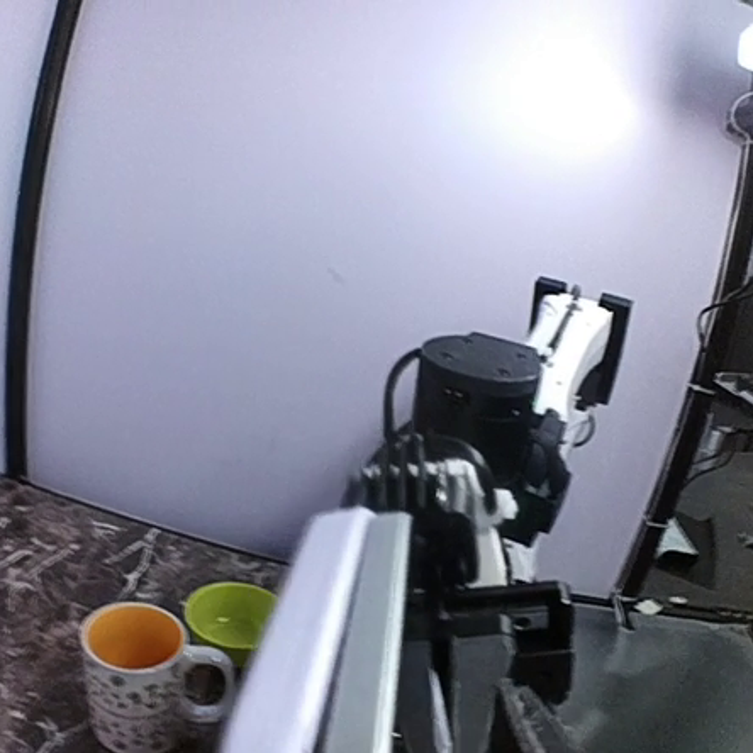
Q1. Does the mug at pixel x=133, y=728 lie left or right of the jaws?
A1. Relative to the gripper, the mug at pixel x=133, y=728 is on the left.

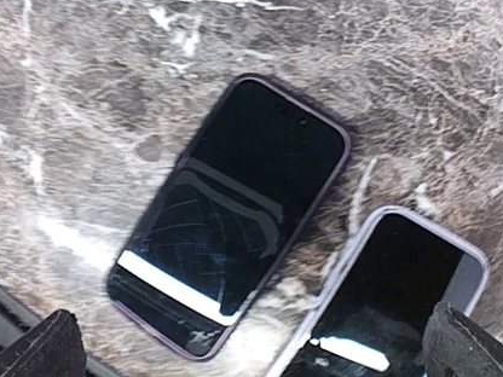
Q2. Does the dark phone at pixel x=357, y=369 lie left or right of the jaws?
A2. Relative to the gripper, the dark phone at pixel x=357, y=369 is on the right.

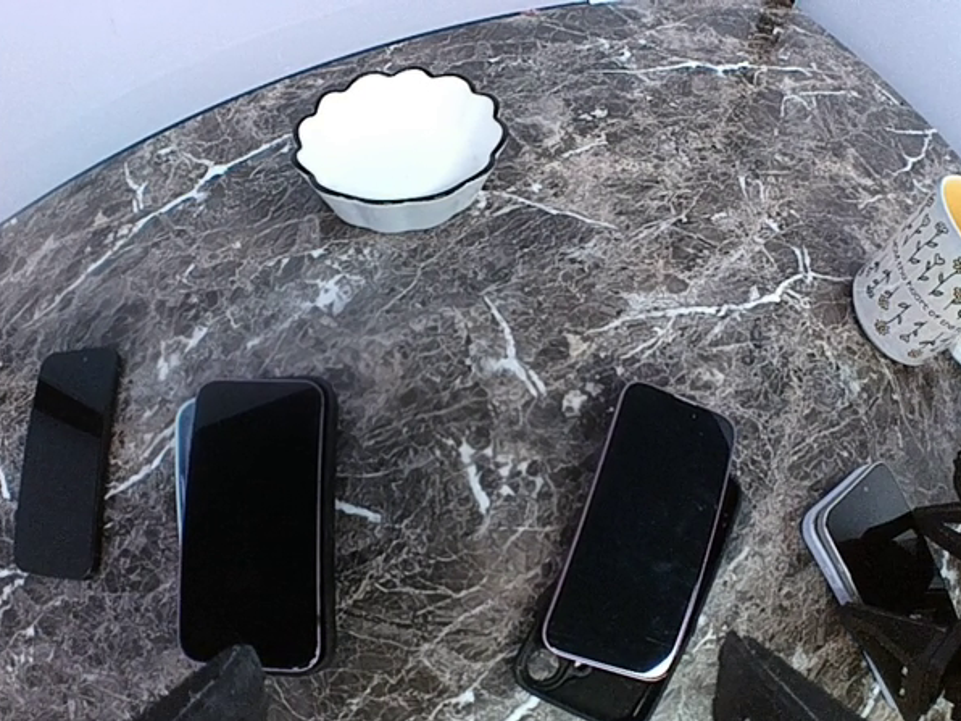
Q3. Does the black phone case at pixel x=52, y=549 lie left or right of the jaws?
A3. Relative to the gripper, the black phone case at pixel x=52, y=549 is on the left.

